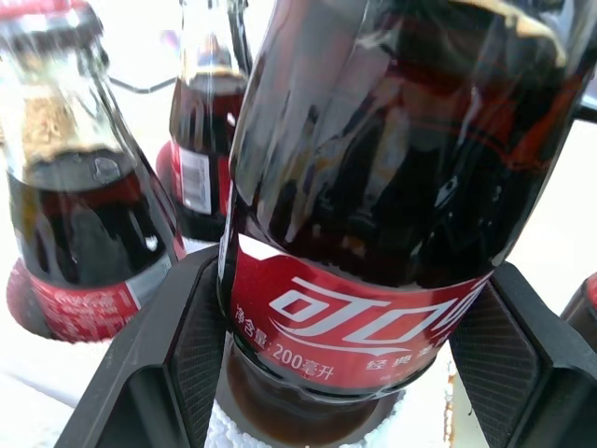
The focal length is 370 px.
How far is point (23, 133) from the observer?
95 mm

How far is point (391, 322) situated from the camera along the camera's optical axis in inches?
2.37

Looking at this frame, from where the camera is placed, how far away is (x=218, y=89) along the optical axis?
0.162 meters

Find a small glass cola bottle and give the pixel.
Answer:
(374, 234)

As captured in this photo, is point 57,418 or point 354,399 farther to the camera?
point 57,418

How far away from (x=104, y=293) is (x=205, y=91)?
0.095m

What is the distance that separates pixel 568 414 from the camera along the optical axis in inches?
2.30

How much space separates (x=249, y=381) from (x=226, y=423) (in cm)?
1.6

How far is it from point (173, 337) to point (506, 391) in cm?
6.1

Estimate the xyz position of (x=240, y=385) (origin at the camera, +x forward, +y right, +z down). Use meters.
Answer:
(0.097, -0.015, 0.042)

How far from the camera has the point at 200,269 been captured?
8.2cm

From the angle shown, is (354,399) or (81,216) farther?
(81,216)

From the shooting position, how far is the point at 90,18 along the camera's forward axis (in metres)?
0.089

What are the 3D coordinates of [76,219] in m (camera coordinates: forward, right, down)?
(0.106, -0.064, -0.002)

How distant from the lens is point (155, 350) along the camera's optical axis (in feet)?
0.198

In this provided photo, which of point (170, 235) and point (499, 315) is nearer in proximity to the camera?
point (499, 315)

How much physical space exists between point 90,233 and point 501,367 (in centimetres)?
11.0

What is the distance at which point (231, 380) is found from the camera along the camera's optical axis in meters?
0.099
